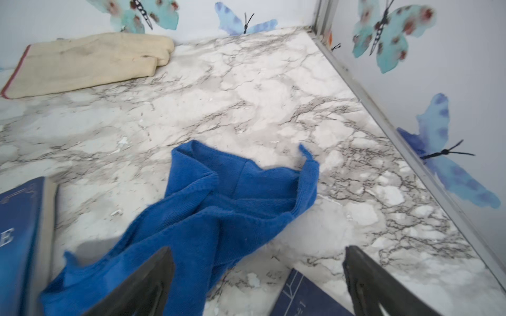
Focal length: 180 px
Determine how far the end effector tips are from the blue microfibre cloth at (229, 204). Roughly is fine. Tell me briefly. Roughly 0.07 meters.
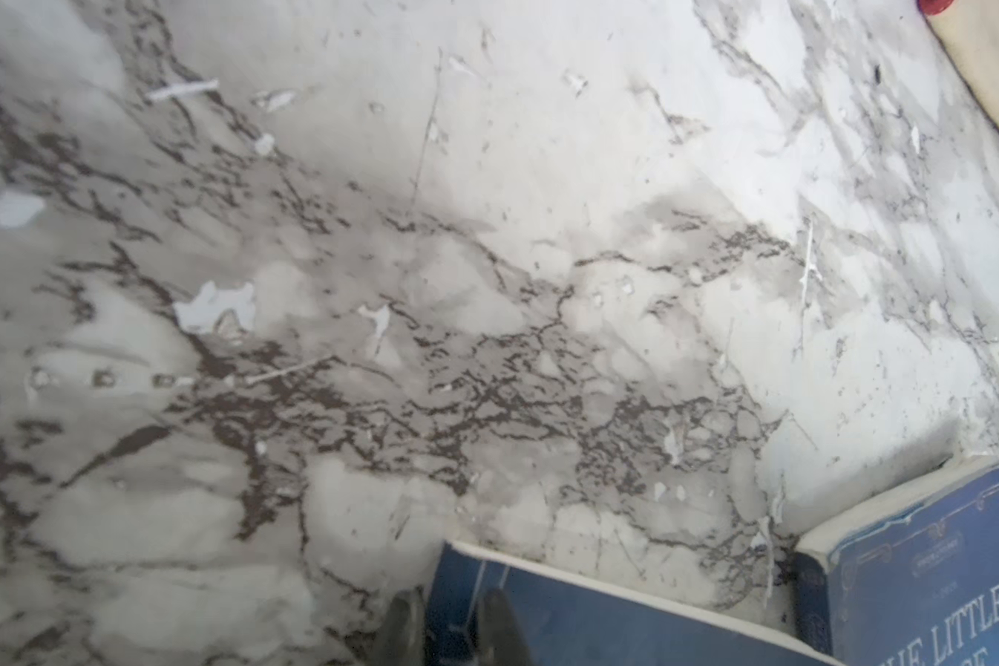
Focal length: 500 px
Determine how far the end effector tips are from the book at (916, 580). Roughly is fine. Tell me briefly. Roughly 0.19 meters.
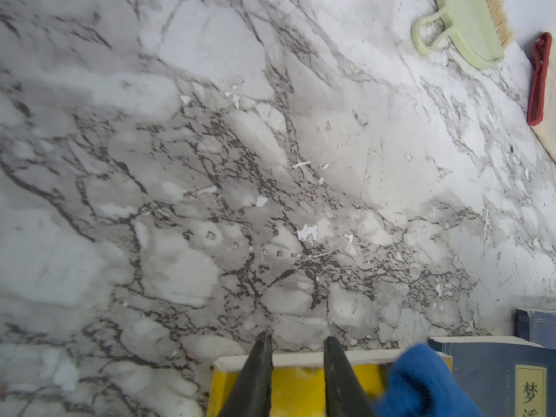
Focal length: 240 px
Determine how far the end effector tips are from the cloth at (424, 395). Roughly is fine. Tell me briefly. Roughly 0.06 meters.
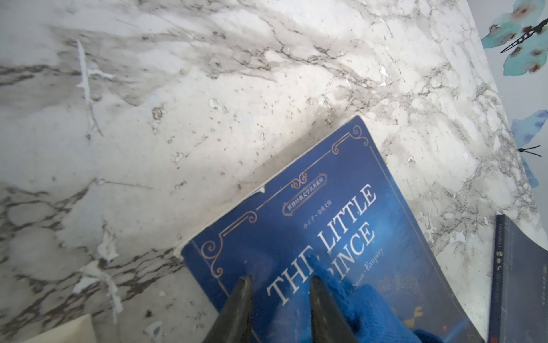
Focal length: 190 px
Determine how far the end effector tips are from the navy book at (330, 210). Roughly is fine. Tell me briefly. Roughly 0.05 meters.
